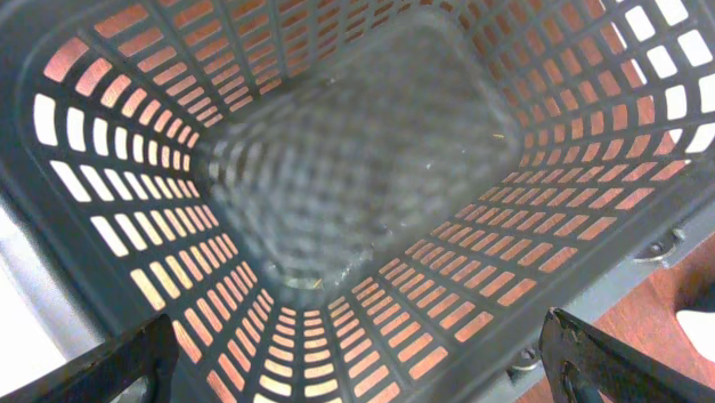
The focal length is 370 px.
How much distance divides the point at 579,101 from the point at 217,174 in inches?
15.16

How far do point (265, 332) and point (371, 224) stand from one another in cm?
17.4

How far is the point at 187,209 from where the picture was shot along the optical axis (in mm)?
337

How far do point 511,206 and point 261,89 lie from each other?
28.8cm

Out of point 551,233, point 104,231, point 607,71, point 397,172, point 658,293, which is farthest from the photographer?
point 658,293

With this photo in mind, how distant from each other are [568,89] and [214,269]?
0.37 metres

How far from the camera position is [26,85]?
18.7 cm

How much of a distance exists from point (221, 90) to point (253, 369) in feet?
0.83

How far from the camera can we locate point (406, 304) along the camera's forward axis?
29.9 cm

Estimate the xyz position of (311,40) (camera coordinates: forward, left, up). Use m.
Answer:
(0.376, 0.046, 0.163)

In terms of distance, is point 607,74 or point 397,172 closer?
point 607,74

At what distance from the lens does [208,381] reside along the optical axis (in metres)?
0.20

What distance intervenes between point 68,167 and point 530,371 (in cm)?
26.8

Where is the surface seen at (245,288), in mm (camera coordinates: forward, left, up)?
(346, 104, -81)

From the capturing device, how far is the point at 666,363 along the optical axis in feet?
1.72

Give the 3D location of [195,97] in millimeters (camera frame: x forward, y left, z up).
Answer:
(341, 149, 96)

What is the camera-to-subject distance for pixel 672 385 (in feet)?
0.20

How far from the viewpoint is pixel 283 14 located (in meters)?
0.31

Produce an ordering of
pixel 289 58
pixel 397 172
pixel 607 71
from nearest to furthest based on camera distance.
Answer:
pixel 607 71, pixel 289 58, pixel 397 172

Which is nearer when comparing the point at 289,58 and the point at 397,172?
the point at 289,58

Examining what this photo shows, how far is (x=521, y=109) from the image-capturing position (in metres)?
0.44

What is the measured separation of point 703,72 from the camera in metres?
0.25

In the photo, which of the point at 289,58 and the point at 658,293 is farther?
the point at 658,293
